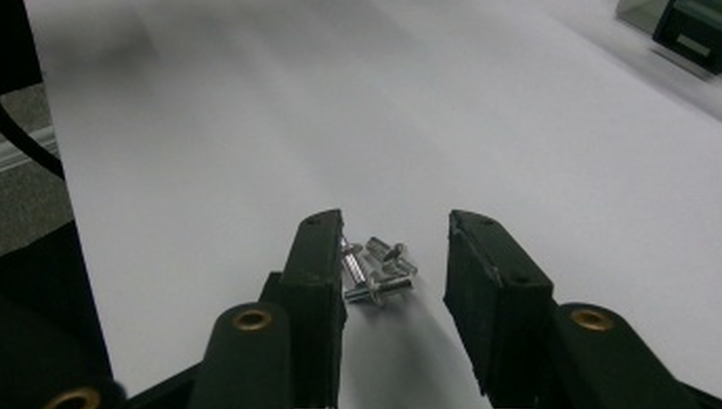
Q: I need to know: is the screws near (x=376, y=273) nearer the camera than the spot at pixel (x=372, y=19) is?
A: yes
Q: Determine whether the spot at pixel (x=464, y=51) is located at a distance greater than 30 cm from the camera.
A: no
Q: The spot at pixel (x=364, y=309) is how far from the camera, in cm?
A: 12.3 cm
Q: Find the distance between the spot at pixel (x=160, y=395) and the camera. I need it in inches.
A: 2.3 in
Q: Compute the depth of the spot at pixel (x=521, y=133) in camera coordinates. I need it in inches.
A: 6.3 in
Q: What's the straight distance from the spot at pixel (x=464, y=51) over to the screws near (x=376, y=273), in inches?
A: 4.4 in
